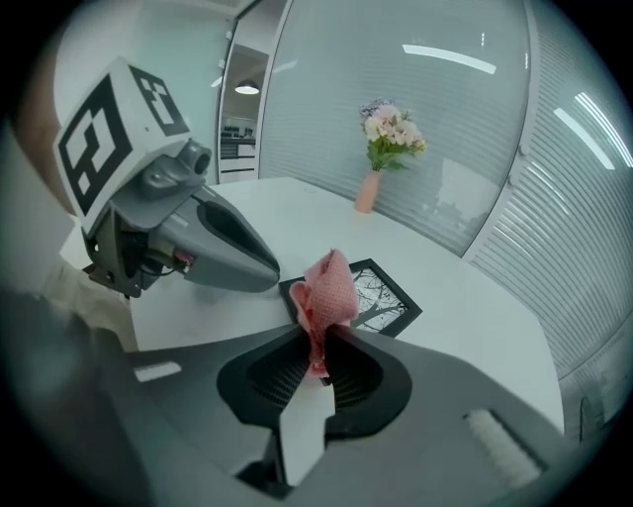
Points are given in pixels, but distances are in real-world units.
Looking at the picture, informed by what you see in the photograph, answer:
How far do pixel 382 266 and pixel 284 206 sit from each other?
0.889ft

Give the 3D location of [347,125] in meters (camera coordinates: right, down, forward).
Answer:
(0.105, -0.448, 0.434)

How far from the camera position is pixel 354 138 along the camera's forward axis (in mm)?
443

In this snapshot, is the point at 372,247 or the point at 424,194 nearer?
the point at 372,247

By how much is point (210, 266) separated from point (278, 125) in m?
0.833

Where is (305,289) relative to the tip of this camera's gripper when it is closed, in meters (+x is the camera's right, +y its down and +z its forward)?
(-0.003, -0.023, 0.008)

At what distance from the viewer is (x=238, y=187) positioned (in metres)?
0.434

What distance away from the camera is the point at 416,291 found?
0.214 meters

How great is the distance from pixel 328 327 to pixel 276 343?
42 millimetres

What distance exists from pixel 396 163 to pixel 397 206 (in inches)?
5.79

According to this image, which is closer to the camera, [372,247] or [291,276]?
[291,276]

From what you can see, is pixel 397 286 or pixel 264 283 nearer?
pixel 264 283

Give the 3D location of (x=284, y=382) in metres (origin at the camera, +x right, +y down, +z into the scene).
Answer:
(-0.020, 0.078, 0.070)

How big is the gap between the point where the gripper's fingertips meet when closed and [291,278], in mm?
93

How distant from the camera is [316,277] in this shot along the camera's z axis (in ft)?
0.375

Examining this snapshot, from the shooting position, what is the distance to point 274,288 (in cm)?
17.5

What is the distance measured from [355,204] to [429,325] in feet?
1.241

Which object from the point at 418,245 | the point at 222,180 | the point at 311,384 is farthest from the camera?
the point at 222,180

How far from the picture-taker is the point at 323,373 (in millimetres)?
101

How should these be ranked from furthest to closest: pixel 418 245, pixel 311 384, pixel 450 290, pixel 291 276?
pixel 418 245, pixel 450 290, pixel 291 276, pixel 311 384

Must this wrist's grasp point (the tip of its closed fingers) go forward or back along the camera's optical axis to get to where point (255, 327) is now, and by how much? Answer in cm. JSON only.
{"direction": "forward", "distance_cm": 2.9}

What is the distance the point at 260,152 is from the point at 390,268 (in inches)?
35.87

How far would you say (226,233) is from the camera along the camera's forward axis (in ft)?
0.437

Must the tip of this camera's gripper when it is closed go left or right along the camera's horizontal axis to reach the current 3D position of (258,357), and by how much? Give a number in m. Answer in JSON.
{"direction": "left", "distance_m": 0.019}

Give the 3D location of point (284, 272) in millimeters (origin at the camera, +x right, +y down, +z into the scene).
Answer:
(-46, 30, 199)

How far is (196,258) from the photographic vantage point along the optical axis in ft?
0.247

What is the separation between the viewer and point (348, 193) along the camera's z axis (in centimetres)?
54.5
